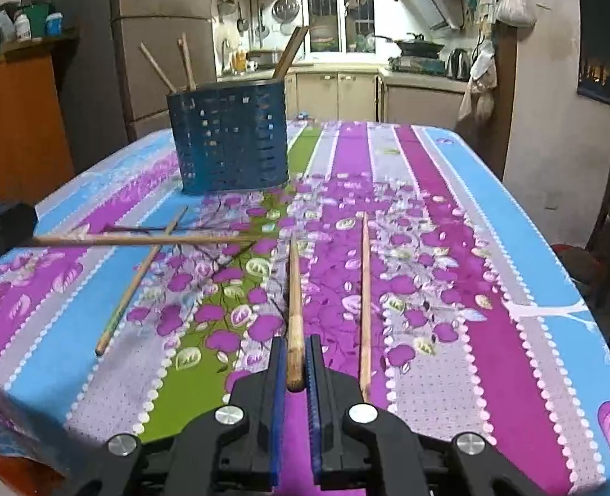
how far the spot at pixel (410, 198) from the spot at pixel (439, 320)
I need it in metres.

0.211 m

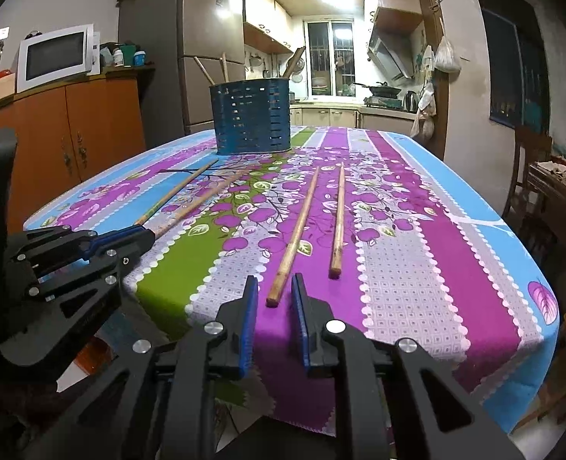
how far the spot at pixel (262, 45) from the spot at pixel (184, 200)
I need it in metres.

3.159 m

